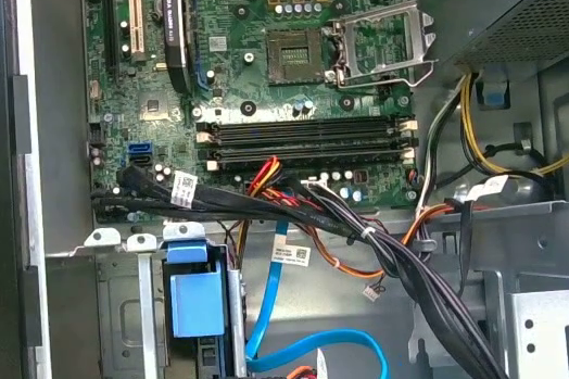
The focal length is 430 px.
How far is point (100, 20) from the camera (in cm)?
32.4
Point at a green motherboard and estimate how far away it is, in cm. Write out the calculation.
Pixel: (255, 96)
Endpoints: (88, 87), (407, 87)
Size in pixels = 407 - 88 = 319 px
Actual size ≈ 24.0 cm
Distance from the camera = focal length · actual size / size in pixels = 430 · 24.0 / 319 = 32.4 cm
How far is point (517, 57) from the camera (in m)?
0.292
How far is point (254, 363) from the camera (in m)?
0.234
